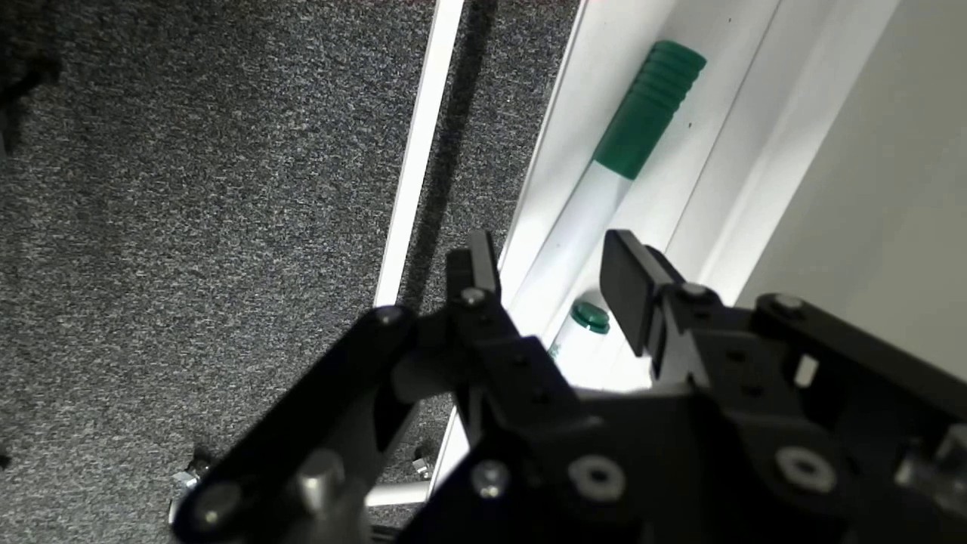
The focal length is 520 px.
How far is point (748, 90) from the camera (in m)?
0.188
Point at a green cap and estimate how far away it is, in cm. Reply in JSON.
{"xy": [673, 65], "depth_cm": 16.8}
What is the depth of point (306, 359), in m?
0.957
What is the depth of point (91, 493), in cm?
95.3
